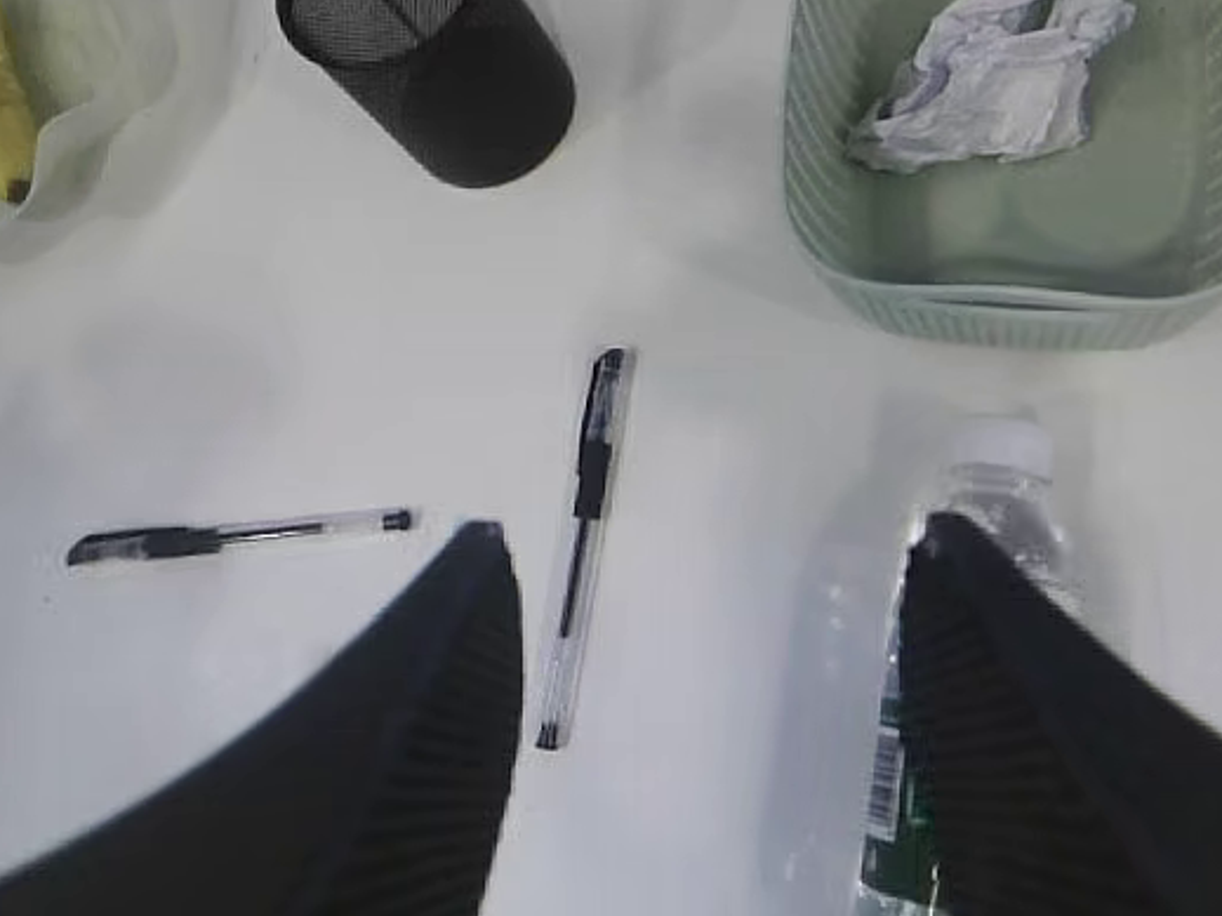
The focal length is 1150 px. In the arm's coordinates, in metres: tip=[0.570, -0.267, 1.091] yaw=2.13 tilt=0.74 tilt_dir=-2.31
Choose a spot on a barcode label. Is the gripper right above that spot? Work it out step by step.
Barcode label: at (884, 799)
Where the gripper would land: (897, 614)
Error right in the image ~ -0.004 m
Error up in the image ~ -0.054 m
Image right, in the arm's axes = (cos(yaw), sin(yaw)) = (cos(2.13), sin(2.13)) = (-0.531, 0.848)
Image up, in the arm's axes = (-sin(yaw), cos(yaw)) = (-0.848, -0.531)
Move = error right * image right + error up * image up = -0.004 * (-0.531, 0.848) + (-0.054) * (-0.848, -0.531) = (0.048, 0.025) m
Target = tip + move = (0.570, -0.267) + (0.048, 0.025) = (0.618, -0.242) m
Length of the move = sqrt(0.048**2 + 0.025**2) = 0.054 m
Lined up (within 0.02 m)? 0.054 >= 0.02, so no
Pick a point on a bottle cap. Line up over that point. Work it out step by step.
Bottle cap: at (1004, 441)
Where the gripper would land: (897, 614)
Error right in the image ~ 0.040 m
Error up in the image ~ 0.053 m
Image right, in the arm's axes = (cos(yaw), sin(yaw)) = (cos(2.13), sin(2.13)) = (-0.531, 0.848)
Image up, in the arm's axes = (-sin(yaw), cos(yaw)) = (-0.848, -0.531)
Move = error right * image right + error up * image up = 0.040 * (-0.531, 0.848) + 0.053 * (-0.848, -0.531) = (-0.066, 0.006) m
Target = tip + move = (0.570, -0.267) + (-0.066, 0.006) = (0.504, -0.261) m
Length of the move = sqrt((-0.066)**2 + 0.006**2) = 0.066 m
Lined up already (within 0.02 m)? 0.066 >= 0.02, so no
